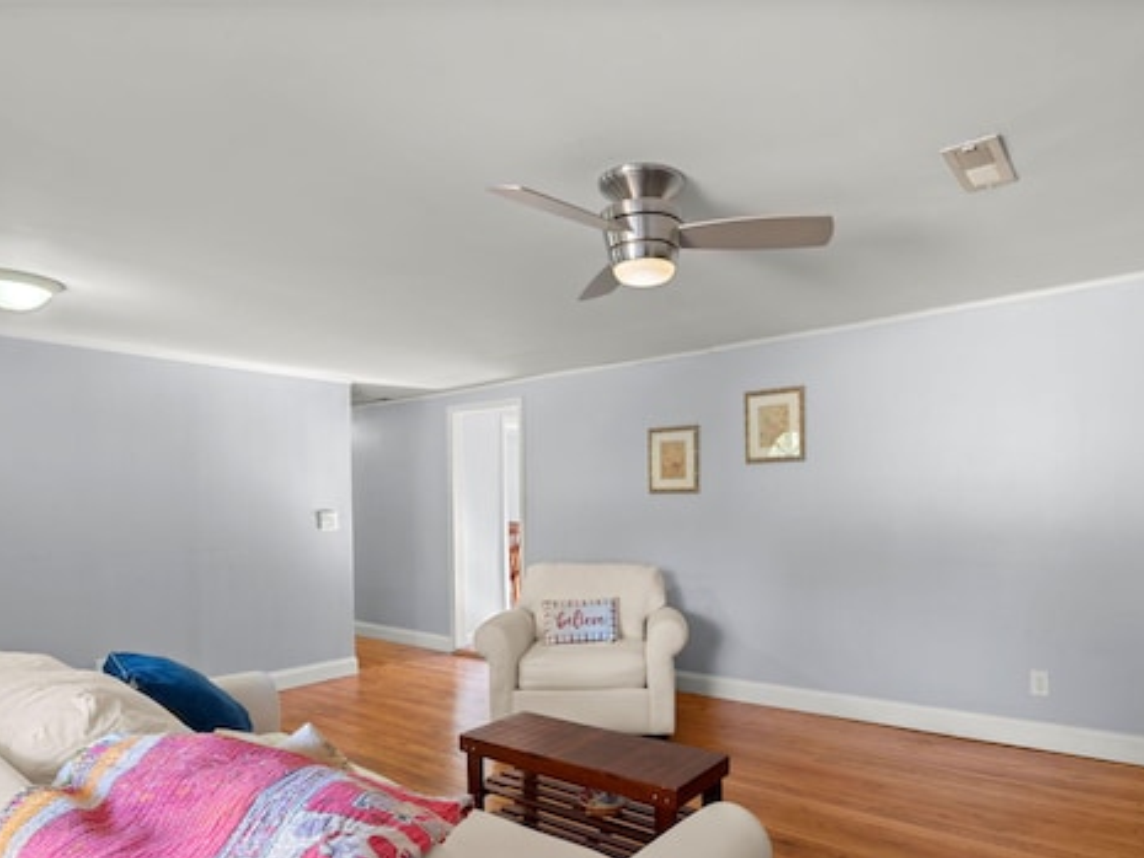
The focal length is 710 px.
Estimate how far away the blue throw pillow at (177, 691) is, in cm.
183.1
